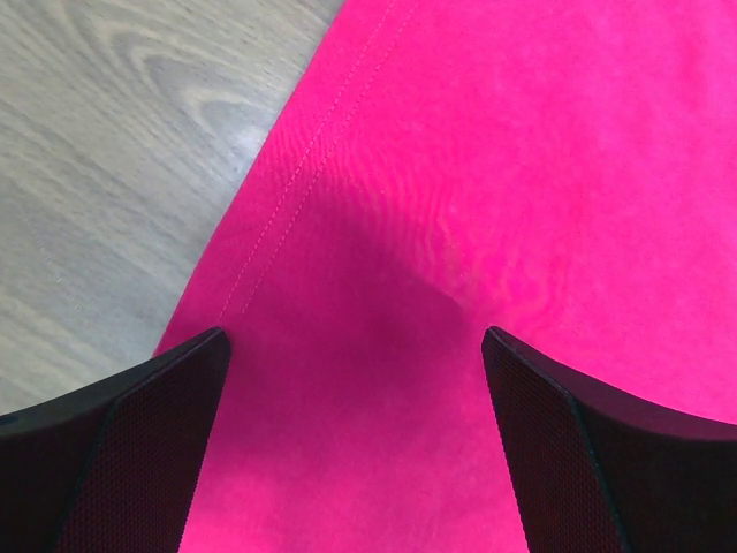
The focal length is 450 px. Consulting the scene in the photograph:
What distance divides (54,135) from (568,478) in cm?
17.1

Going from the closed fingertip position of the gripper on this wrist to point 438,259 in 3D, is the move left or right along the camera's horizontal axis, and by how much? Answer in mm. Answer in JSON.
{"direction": "right", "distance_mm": 30}

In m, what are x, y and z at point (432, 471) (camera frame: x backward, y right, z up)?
(-0.167, 0.023, -0.070)

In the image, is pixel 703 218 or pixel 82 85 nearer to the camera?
pixel 82 85

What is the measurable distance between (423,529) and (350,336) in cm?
7.9

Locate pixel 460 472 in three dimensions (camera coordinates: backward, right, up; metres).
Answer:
(-0.168, 0.033, -0.071)

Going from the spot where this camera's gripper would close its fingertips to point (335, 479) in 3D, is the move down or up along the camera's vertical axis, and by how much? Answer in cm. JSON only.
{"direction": "down", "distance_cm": 5.3}

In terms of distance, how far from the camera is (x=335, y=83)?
147 mm

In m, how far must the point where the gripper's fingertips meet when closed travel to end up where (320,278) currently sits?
0.023

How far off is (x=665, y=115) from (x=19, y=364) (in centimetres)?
23.9

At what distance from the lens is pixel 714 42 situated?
0.158 meters

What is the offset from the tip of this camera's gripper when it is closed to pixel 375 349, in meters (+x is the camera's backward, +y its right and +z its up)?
(-0.010, 0.008, -0.005)

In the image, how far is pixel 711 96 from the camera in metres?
0.160

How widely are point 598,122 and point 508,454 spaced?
4.61 inches

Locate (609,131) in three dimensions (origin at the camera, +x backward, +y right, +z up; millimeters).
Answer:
(-159, 85, 53)

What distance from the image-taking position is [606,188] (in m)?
0.161

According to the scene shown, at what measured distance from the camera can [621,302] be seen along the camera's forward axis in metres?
0.167

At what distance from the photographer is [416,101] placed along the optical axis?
0.150 meters

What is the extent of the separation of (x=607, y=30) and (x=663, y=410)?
5.34 inches

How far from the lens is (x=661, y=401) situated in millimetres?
174

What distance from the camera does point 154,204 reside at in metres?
0.147

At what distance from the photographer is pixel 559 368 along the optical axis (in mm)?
105

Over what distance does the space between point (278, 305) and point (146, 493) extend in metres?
0.070

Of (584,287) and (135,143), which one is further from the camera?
(584,287)
